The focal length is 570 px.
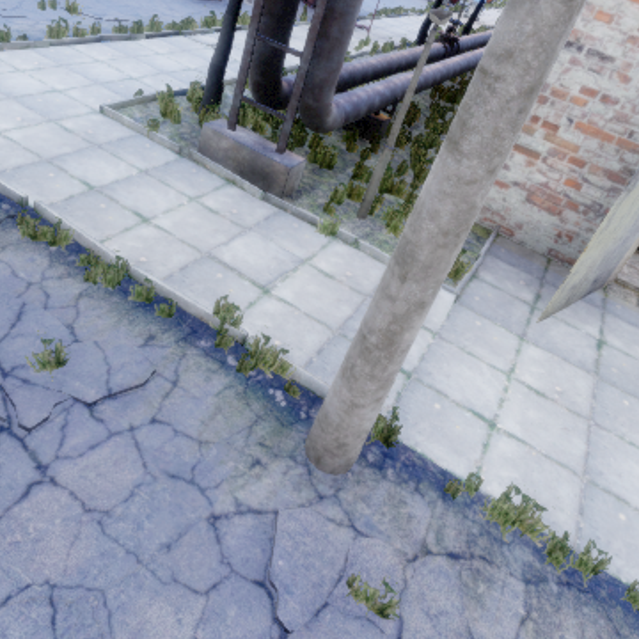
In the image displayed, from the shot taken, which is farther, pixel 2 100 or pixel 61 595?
pixel 2 100

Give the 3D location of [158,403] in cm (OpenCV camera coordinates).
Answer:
(-151, 75, 530)

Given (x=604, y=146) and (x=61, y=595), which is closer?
(x=61, y=595)

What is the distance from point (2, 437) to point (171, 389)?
148 cm

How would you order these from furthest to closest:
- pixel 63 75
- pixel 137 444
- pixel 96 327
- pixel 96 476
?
pixel 63 75 > pixel 96 327 > pixel 137 444 > pixel 96 476

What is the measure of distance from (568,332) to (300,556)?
5678 millimetres

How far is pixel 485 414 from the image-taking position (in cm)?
662

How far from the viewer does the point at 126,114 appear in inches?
390

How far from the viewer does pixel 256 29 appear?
817 centimetres

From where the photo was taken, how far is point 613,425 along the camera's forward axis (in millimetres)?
7188

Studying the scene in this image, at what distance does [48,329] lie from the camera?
5485 mm

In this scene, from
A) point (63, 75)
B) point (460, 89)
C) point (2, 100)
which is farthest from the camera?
point (460, 89)

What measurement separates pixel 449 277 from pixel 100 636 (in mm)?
6561

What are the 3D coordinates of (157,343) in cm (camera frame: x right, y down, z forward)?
(-170, 22, 586)

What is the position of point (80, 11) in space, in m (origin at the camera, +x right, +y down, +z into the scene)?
(-6.23, -8.04, 13.60)

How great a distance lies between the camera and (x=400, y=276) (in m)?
4.05

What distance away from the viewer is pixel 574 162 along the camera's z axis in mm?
9469

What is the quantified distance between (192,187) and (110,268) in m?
2.79

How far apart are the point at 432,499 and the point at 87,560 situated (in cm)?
298

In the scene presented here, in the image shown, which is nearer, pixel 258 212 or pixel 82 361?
pixel 82 361

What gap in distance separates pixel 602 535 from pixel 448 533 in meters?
1.65

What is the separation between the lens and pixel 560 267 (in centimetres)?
1023

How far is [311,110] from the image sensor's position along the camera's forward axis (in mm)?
8980
